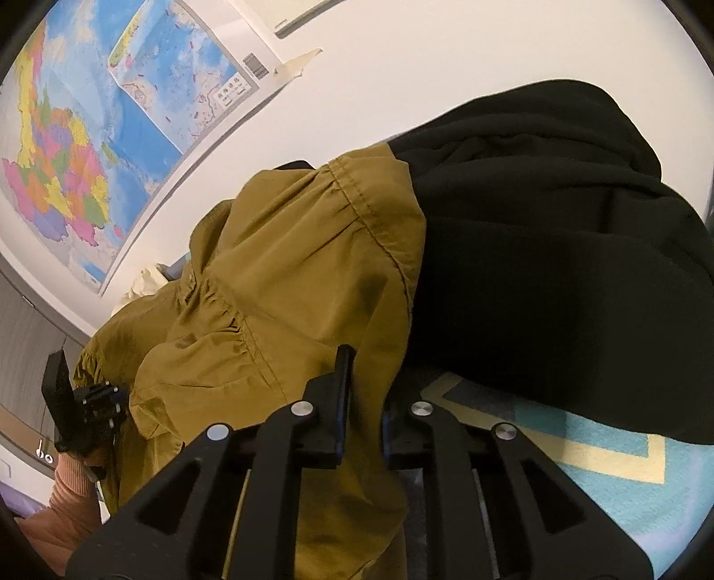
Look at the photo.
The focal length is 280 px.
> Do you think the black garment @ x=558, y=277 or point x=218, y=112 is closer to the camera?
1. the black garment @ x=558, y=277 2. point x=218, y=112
1.
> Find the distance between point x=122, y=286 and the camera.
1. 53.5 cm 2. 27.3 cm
1.
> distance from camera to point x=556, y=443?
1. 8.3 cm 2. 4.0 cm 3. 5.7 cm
1.
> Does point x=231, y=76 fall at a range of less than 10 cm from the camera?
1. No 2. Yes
1.
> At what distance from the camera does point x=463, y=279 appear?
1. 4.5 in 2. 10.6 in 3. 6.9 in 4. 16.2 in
1.
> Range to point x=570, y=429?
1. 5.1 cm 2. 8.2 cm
2.
